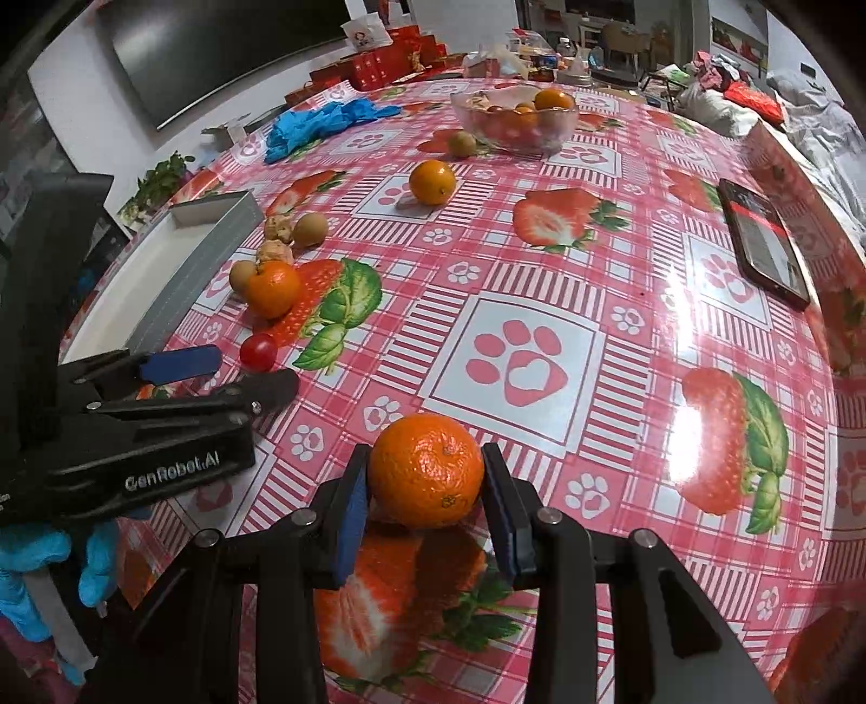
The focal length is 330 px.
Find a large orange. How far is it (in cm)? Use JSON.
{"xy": [425, 473], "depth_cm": 9.5}
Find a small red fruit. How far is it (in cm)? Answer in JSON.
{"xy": [260, 348], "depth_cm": 16.8}
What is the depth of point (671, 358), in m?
0.135
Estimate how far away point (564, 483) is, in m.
0.120
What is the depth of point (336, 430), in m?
0.151
